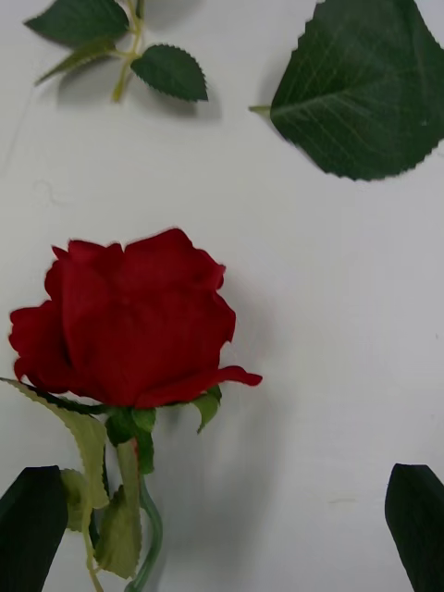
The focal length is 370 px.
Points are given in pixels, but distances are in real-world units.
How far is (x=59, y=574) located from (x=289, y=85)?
0.25 m

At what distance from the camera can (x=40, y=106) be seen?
198 mm

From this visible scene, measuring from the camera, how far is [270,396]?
168 mm

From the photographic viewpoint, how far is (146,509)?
0.16 meters

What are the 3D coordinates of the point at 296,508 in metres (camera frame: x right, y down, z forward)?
(0.035, 0.093, 0.159)

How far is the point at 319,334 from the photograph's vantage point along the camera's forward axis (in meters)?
0.17

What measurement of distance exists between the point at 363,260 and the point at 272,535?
133 millimetres

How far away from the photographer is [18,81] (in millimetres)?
201

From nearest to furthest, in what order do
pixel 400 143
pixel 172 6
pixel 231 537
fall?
pixel 231 537 < pixel 400 143 < pixel 172 6

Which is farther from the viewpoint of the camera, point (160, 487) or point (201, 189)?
point (201, 189)

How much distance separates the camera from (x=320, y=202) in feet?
0.60

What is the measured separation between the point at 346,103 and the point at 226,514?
7.85 inches

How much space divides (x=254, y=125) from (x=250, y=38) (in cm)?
5.5

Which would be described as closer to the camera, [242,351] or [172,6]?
[242,351]

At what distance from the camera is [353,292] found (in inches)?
6.92

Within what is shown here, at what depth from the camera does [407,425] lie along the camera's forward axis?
0.539ft

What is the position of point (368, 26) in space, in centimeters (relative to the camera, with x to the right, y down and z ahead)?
(6.8, -12.2, 16.2)

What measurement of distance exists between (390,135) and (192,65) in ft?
0.35

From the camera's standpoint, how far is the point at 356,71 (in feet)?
0.55

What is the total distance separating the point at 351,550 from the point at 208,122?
216 millimetres

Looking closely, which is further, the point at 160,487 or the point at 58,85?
the point at 58,85

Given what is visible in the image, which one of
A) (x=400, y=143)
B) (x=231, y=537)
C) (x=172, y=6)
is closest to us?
(x=231, y=537)

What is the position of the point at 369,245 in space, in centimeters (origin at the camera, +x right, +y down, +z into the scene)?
(7.5, -2.6, 18.0)
